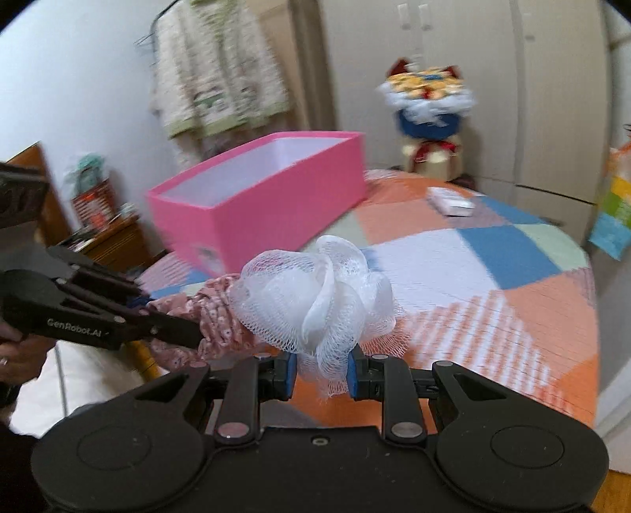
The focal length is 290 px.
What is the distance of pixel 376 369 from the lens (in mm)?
97

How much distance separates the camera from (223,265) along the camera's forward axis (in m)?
0.31

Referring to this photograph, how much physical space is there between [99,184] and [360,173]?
135.4 cm

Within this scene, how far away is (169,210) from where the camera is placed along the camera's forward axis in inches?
12.69

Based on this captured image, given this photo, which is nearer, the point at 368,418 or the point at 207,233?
the point at 368,418

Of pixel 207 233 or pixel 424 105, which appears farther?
pixel 424 105

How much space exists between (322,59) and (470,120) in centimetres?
73.8

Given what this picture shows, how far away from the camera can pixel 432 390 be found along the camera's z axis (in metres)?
0.08

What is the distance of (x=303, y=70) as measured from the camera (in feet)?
3.52

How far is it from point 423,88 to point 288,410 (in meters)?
0.80

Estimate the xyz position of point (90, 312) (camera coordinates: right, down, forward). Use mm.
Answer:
(-132, 20, 131)

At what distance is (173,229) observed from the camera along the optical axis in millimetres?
352

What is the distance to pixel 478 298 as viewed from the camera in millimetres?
272

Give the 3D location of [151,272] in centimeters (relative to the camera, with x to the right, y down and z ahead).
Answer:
(-25.6, -0.9, 39.8)

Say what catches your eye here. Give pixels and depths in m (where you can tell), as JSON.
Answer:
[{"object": "white mesh bath puff", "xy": [315, 292]}, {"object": "pink box", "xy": [275, 197], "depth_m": 0.318}, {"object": "cardigan", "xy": [221, 75], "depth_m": 0.893}, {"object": "scrunchie", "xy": [213, 315], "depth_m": 0.203}]

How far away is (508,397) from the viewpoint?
0.201ft

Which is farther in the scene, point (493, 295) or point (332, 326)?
point (493, 295)

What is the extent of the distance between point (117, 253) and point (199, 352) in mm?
1194
